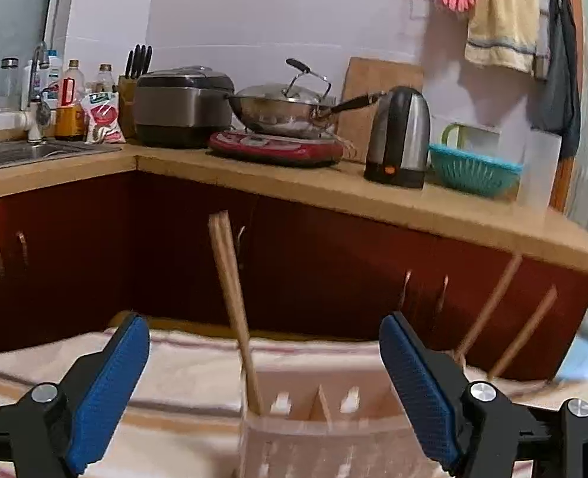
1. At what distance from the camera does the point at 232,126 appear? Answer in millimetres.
About 1069 mm
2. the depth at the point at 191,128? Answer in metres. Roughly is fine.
About 0.95 m
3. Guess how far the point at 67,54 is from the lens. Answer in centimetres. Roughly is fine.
About 103 cm
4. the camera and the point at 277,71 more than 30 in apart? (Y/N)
Y
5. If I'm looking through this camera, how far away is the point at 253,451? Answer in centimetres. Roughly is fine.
About 21 cm
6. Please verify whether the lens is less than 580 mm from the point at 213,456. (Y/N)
Y
